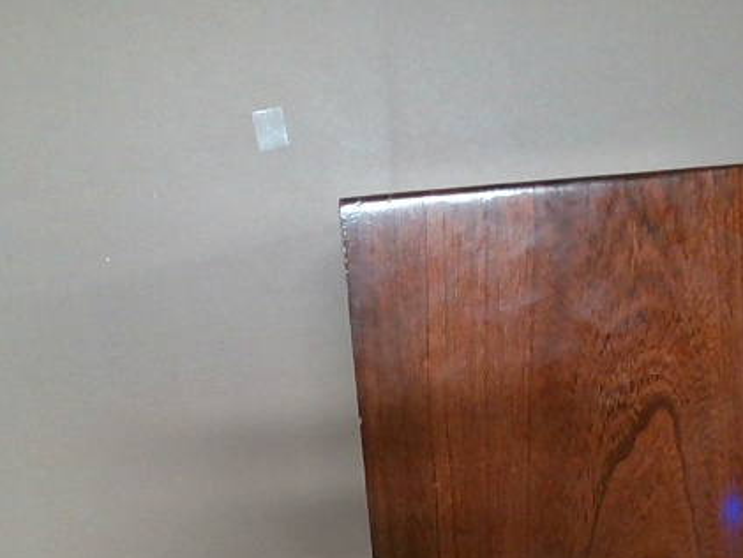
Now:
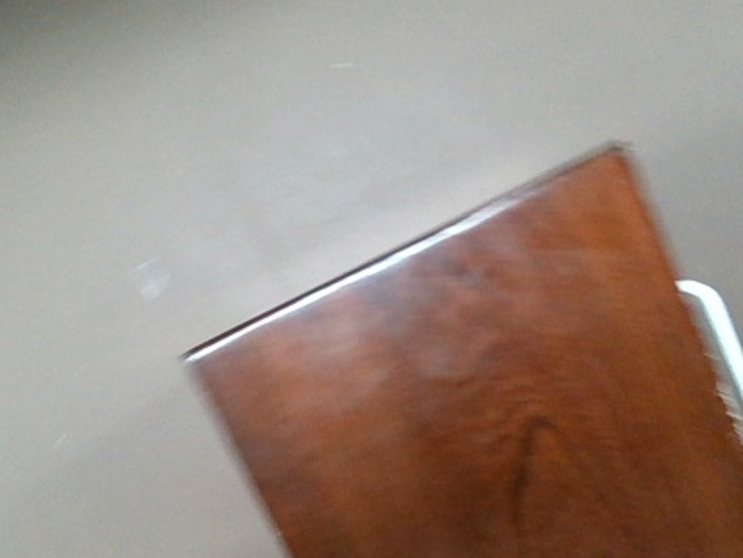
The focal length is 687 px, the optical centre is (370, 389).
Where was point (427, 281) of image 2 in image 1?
[614, 221]
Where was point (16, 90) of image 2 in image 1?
out of view
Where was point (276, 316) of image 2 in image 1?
[446, 199]
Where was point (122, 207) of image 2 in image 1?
[266, 42]
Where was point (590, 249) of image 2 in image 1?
out of view
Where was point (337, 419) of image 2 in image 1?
[469, 326]
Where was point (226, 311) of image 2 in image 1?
[331, 191]
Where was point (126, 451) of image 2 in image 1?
[173, 294]
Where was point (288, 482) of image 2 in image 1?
[392, 372]
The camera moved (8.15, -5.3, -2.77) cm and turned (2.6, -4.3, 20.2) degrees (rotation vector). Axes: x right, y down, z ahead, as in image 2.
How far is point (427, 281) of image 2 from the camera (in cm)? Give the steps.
Same point in image 1: (614, 221)
Lens distortion: small
Corrected for the turn = (614, 221) rotated by (-2.6, 4.3, -20.2) degrees = (600, 166)
Disparity in x = 600 − 427 = 173 px
Pixels from centre = 600 − 370 = 230 px
Depth = (focal length × move right − pixels from centre × move ahead) ÷ disparity = (687 × 8.15 − 230 × (-2.77)) ÷ 173 = (5599.05 − (-637.1)) ÷ 173 = 6236.15 ÷ 173 = 36.0 cm
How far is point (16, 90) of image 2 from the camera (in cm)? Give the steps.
Same point in image 1: out of view, so can't triangulate
Depth by eye ≈ 55.0 cm
